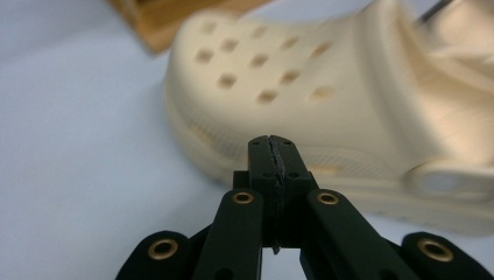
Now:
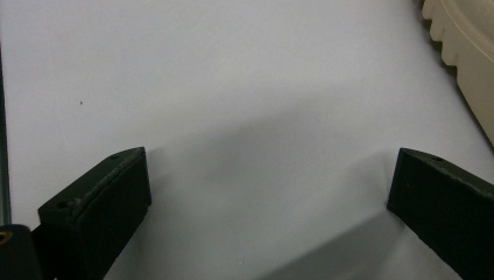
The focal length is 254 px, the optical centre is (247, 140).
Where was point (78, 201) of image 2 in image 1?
on the gripper
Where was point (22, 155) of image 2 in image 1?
out of view
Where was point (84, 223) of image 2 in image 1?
on the gripper
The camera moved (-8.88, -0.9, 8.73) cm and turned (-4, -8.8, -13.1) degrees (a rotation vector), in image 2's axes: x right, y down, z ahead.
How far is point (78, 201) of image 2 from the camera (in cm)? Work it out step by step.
Same point in image 1: it moves with the camera, so can't triangulate
Estimated depth ≈ 6.3 cm
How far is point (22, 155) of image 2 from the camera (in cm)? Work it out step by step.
Same point in image 1: out of view, so can't triangulate
Estimated depth ≈ 12.3 cm
